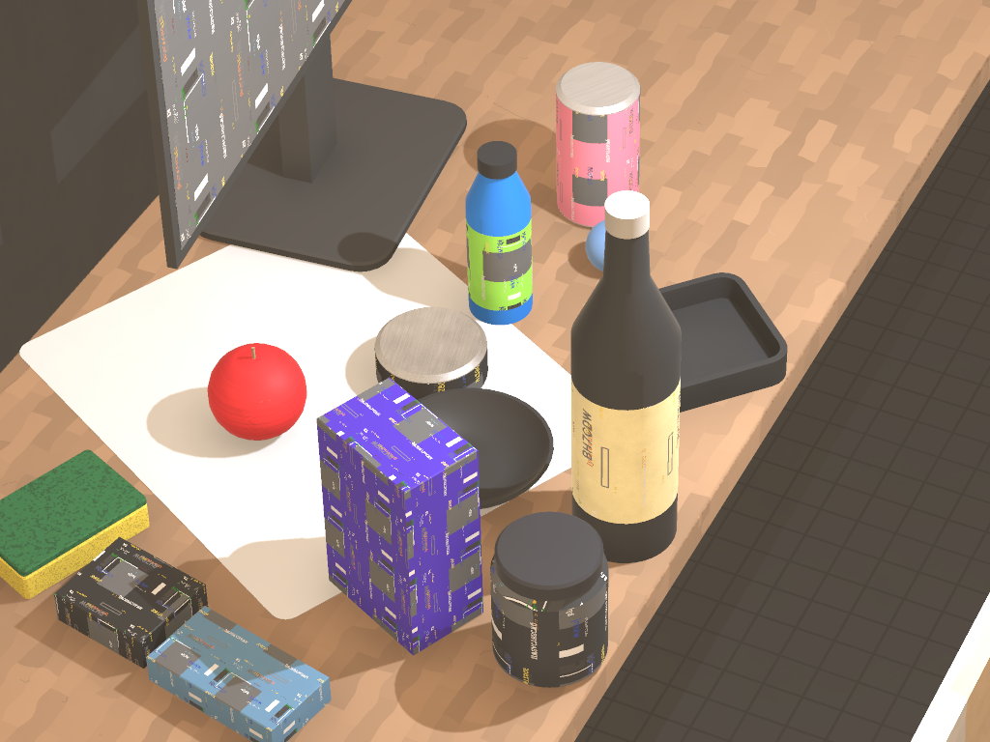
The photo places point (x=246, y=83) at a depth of 2.45 m.
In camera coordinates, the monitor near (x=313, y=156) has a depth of 2.66 m.
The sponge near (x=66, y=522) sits 2.36 m from the camera.
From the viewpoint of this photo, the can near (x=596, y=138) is 2.57 m away.
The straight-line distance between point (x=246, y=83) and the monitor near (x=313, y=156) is 0.22 m.
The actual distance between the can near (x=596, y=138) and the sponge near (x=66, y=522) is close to 0.53 m.
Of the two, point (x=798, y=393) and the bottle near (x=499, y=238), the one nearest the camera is the bottle near (x=499, y=238).
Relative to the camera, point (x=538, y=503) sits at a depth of 2.41 m.
